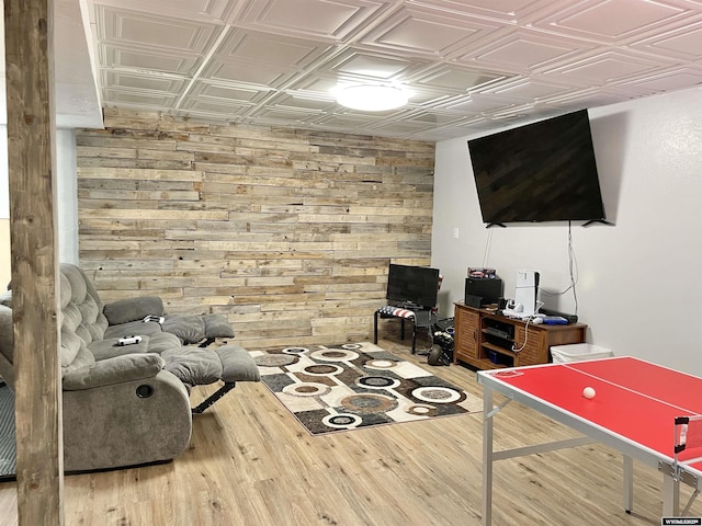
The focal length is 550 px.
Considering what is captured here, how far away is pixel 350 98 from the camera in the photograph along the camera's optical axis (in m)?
4.11

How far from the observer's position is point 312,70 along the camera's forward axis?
3.60 metres

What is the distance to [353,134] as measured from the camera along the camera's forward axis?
6203 millimetres

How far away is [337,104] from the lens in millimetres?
4656

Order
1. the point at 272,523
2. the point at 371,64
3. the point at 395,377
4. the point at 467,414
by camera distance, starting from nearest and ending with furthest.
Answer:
the point at 272,523 < the point at 371,64 < the point at 467,414 < the point at 395,377

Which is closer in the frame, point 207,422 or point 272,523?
point 272,523

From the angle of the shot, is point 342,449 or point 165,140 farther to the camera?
point 165,140

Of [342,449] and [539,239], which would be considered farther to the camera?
[539,239]

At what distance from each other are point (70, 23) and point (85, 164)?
300 centimetres

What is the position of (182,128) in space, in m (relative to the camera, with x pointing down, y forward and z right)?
(-1.35, 5.48, -1.69)

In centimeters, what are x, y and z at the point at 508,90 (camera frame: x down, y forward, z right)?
(-127, 400, 116)

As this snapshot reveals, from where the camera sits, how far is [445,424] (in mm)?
3914

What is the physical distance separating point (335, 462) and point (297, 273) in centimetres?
309

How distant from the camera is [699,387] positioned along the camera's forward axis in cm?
239

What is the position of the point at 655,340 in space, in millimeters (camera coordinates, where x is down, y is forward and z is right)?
(571, 4027, 2249)

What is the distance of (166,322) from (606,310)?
3.74 meters

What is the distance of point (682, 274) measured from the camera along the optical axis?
12.6 ft

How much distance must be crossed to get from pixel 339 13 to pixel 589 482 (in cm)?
283

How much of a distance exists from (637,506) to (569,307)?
2.22 metres

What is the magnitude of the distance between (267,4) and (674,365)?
360cm

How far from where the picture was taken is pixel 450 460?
3328 millimetres

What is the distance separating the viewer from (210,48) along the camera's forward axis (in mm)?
3195

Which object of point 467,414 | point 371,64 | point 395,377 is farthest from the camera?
point 395,377
